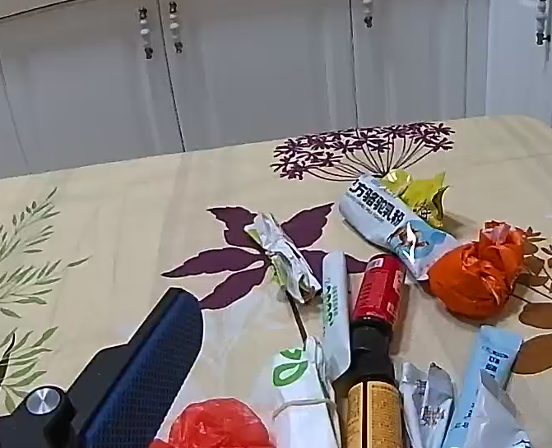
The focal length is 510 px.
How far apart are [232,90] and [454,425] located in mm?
1061

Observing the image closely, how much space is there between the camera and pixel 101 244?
1.254 ft

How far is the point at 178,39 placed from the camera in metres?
1.083

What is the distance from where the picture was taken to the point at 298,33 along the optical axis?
1097 mm

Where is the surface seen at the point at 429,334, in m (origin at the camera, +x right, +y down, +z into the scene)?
(0.080, 0.061, 0.261)

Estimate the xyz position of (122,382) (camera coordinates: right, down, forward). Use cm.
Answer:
(-3.0, 3.0, 8.9)

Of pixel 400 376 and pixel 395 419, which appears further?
pixel 400 376

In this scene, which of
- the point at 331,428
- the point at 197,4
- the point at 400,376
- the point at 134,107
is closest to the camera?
the point at 331,428

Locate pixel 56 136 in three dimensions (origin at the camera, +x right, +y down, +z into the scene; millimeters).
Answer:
(-564, -196, 1177)

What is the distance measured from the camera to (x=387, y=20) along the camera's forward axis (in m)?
1.092

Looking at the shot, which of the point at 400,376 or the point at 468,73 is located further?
the point at 468,73

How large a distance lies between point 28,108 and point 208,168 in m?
0.904

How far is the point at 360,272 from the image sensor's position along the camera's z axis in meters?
0.311

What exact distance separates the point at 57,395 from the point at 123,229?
32.6cm

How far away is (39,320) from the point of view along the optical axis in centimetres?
31.5

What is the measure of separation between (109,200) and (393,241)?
26.2 cm

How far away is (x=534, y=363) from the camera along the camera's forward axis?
0.740 feet

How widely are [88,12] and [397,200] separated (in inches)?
38.70

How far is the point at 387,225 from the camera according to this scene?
0.322 metres

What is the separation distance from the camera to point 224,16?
3.491ft

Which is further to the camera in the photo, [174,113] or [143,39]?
[174,113]

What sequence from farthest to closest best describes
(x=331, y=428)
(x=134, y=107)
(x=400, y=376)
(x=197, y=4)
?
(x=134, y=107), (x=197, y=4), (x=400, y=376), (x=331, y=428)

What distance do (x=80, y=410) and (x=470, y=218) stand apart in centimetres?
31.1
